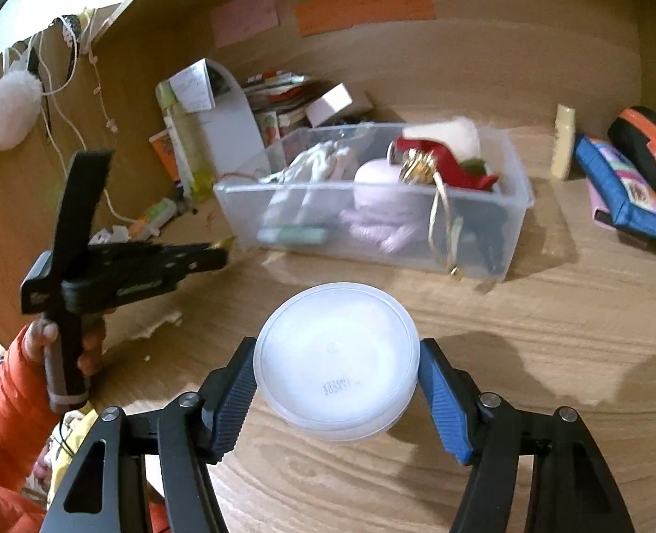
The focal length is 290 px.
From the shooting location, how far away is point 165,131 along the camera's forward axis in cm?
41.7

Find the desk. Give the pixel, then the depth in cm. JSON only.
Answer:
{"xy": [549, 335], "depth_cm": 14.4}

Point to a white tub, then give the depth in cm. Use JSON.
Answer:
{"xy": [337, 358], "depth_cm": 9.9}

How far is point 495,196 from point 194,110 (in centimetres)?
39.1

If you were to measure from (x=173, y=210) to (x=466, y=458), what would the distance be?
0.48m

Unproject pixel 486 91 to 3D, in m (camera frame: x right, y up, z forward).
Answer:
(0.213, 0.242, 0.291)

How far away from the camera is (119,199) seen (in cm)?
37.9

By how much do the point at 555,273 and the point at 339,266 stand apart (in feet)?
0.61

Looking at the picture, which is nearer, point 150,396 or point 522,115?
point 150,396

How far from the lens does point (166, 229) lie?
1.295 feet

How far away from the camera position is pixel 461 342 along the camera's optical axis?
162mm

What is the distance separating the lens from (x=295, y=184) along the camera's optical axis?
0.21 meters

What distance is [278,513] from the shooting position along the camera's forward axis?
4.14 inches

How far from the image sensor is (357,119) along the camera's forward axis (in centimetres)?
37.0

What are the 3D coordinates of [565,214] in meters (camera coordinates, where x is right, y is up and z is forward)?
(0.254, 0.058, 0.225)

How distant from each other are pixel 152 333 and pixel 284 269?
0.14 metres

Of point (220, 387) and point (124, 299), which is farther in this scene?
point (124, 299)

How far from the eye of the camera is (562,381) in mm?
118
